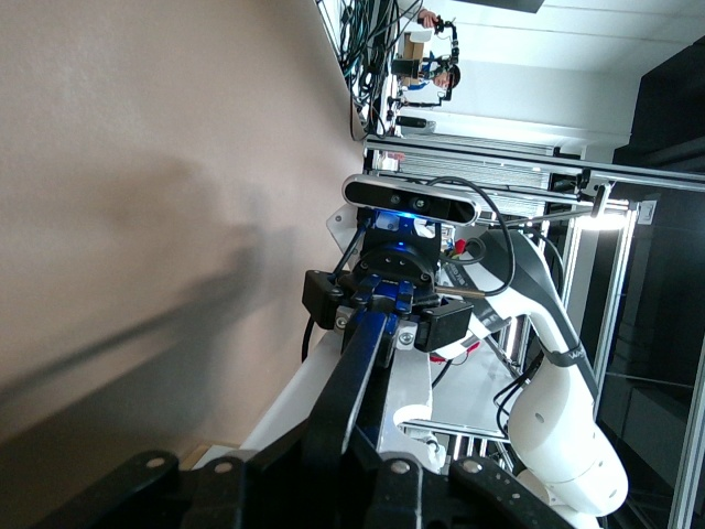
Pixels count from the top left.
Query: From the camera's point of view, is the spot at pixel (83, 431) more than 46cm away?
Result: no
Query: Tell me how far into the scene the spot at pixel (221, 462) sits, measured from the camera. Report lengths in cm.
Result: 11.8cm
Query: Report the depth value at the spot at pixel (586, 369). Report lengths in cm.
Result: 61.7cm
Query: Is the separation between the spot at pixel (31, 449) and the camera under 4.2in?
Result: no
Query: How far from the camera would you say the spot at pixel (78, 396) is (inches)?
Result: 9.7in
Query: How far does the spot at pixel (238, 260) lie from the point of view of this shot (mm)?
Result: 464mm
